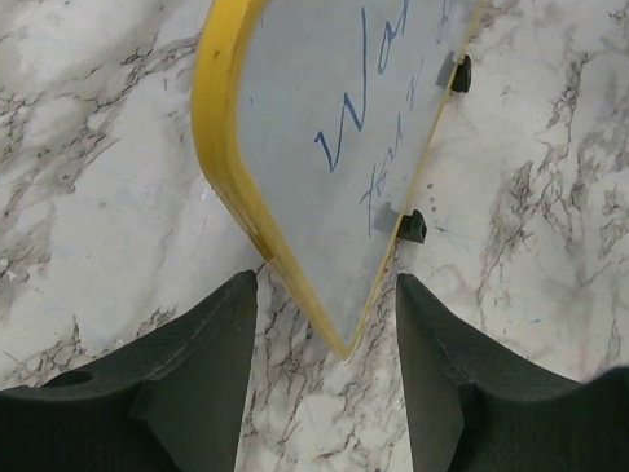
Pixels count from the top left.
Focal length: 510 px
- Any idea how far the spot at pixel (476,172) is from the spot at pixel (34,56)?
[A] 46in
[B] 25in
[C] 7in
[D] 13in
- [D]
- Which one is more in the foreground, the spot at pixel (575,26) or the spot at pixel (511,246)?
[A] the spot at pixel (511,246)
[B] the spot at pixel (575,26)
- [A]
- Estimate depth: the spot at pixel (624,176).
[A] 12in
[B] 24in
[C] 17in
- [C]
